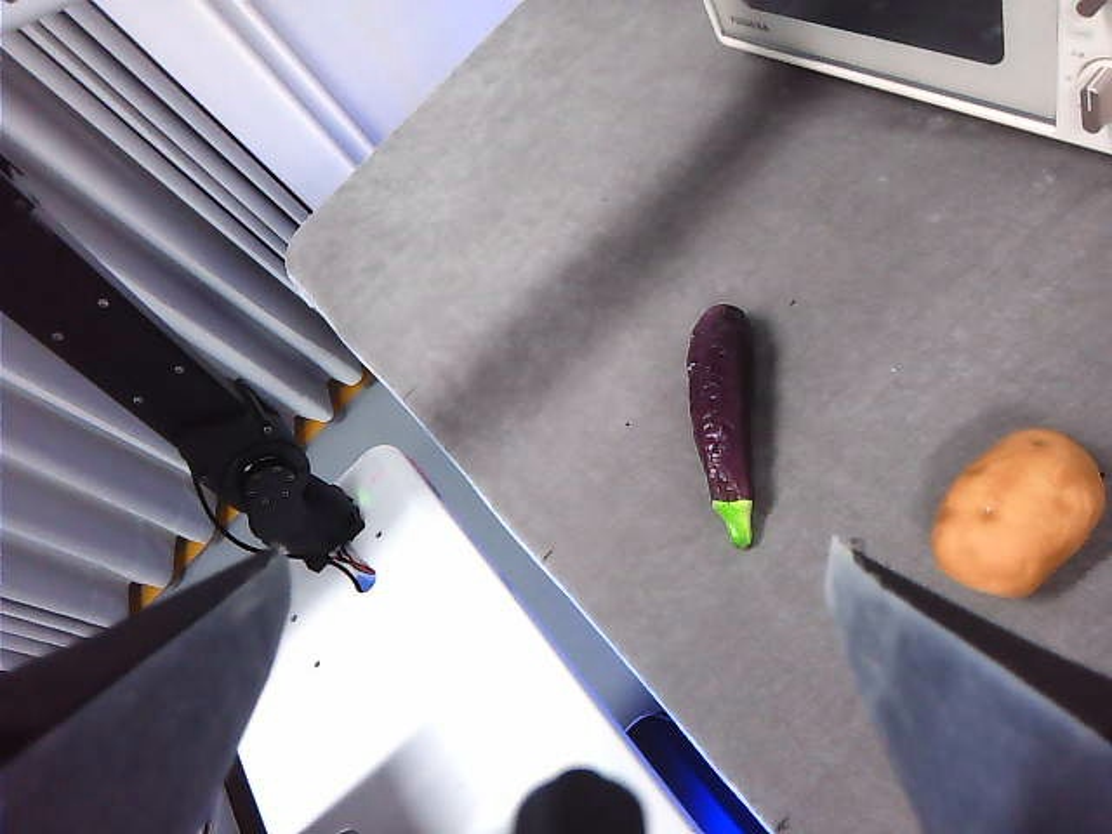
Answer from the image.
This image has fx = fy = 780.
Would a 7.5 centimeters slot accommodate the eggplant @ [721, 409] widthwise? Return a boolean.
true
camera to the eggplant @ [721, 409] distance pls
~494 millimeters
